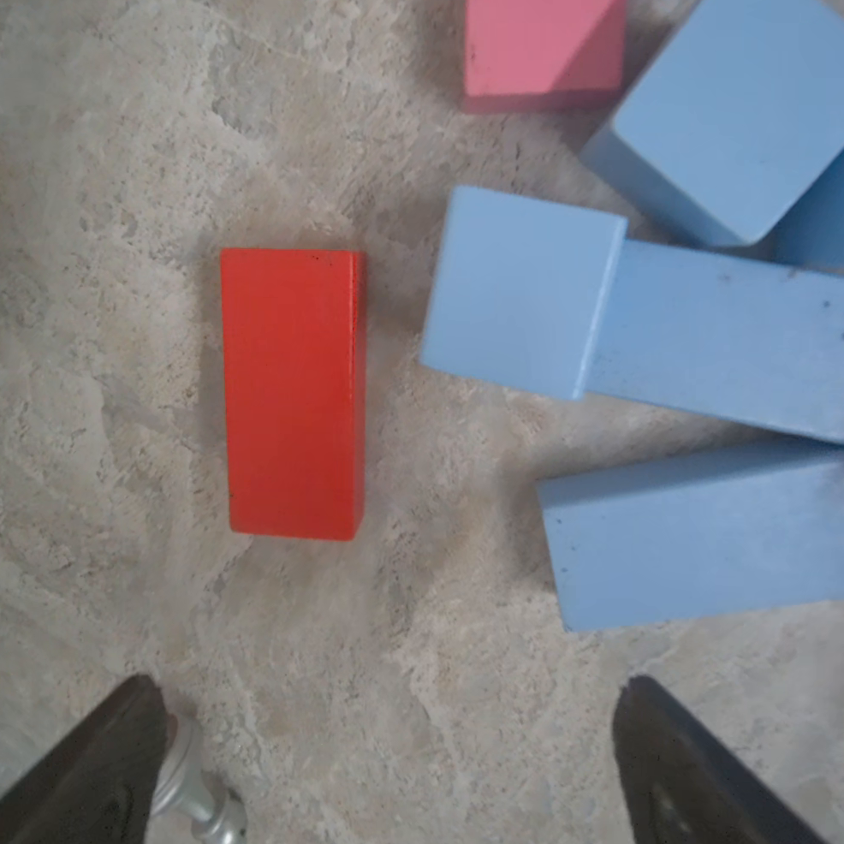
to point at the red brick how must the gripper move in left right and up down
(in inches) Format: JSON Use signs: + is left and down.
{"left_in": 0.8, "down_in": -1.2}
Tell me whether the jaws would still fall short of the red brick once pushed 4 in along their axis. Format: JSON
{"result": false}
